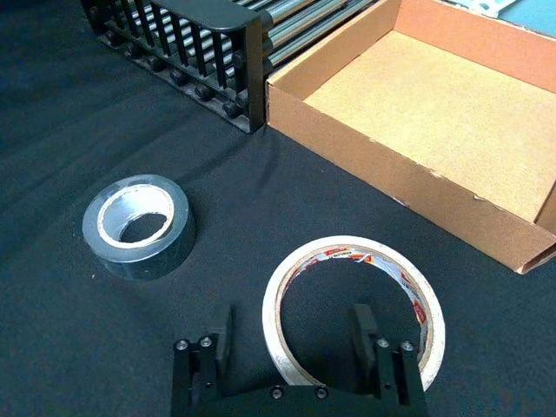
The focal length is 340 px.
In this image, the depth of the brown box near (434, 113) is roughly 278 mm.
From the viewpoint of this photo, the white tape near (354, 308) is 174 mm away.
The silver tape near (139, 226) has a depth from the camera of 211 mm.
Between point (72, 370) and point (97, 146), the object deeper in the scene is point (97, 146).
